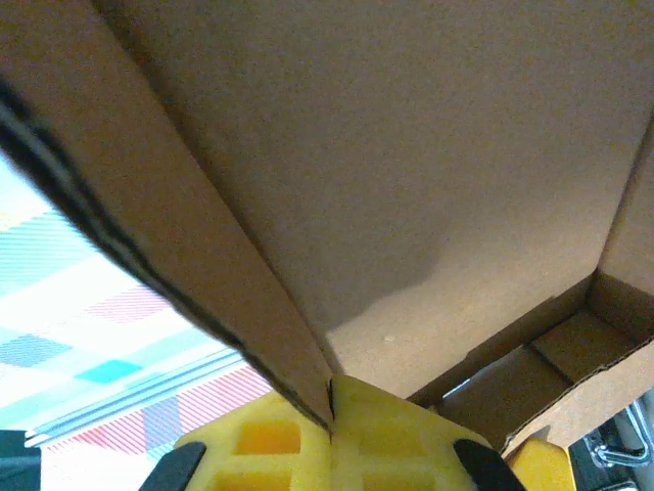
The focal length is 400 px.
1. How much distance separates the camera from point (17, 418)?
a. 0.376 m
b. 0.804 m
b. 0.804 m
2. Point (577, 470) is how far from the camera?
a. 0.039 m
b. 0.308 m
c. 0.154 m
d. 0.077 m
b. 0.308 m
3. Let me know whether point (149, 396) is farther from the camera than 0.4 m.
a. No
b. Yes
b. Yes
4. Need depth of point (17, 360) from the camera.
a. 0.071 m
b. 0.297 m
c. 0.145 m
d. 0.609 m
d. 0.609 m
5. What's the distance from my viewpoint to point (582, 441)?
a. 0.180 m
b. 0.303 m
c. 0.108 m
b. 0.303 m
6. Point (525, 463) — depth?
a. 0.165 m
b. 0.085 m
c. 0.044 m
a. 0.165 m
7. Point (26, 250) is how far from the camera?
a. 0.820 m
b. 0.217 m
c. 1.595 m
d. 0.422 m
d. 0.422 m
